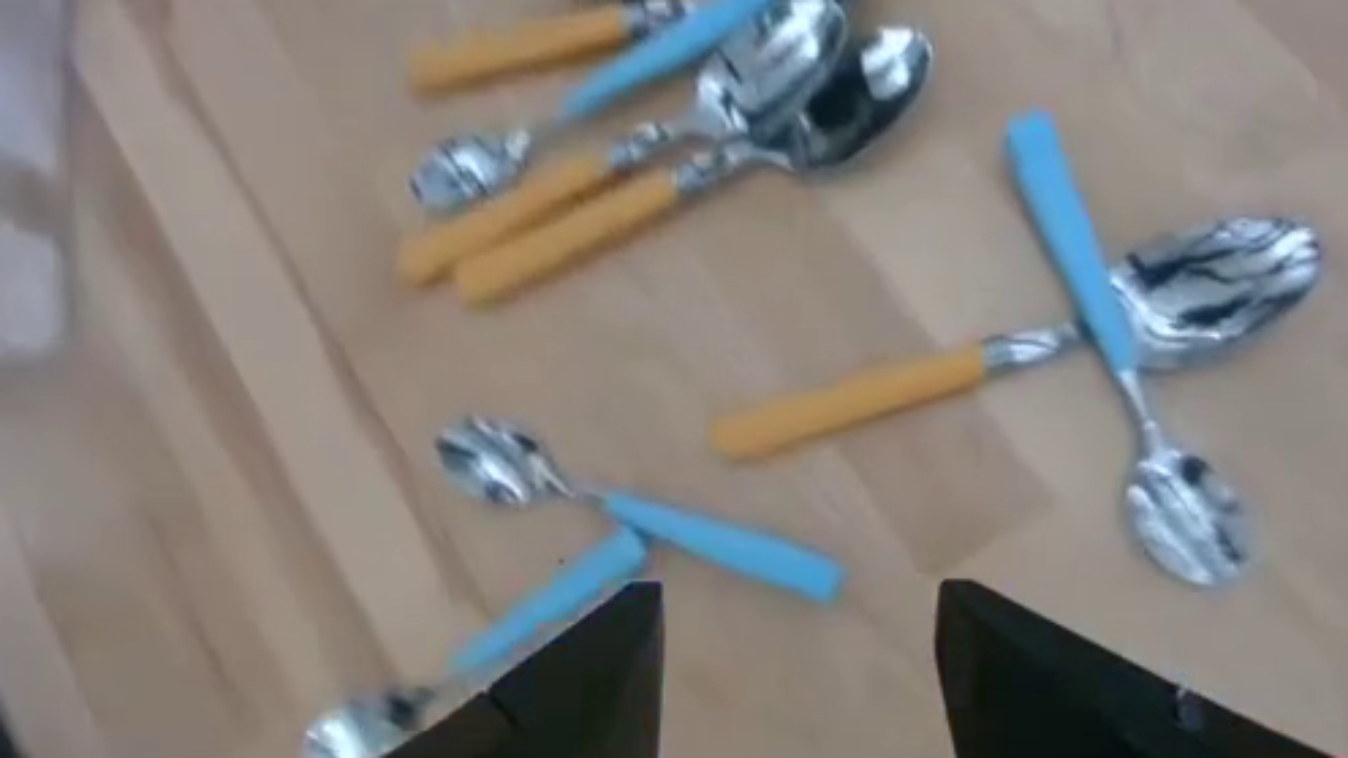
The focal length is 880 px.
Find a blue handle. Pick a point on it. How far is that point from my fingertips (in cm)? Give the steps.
Where the fingertips would meet: at (798, 612), depth: about 10.9 cm
Blue handle: at (1031, 142), depth: about 27.9 cm
Forward = object depth - fingertip depth = 27.9 - 10.9 = 17.0 cm
Right of the fingertips: about 9.1 cm
Down from the fingertips: about -12.1 cm
Straight-line distance = sqrt(forward^2 + right^2 + down^2) = sqrt(17.0^2 + 9.1^2 + (-12.1)^2) = 22.8 cm
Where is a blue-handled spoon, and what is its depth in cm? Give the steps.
Position in the image: (1189, 517)
Edge pixels: (1009, 155), (1219, 582)
Span in the image = sqrt((1219 - 1009)^2 + (582 - 155)^2) = 476 px
True span: about 14.8 cm
Distance from the camera = focal length * true span / span in the image = 880 * 14.8 / 476 = 27.4 cm
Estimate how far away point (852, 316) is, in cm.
30.2
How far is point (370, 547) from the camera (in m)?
0.344
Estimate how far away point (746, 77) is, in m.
0.299
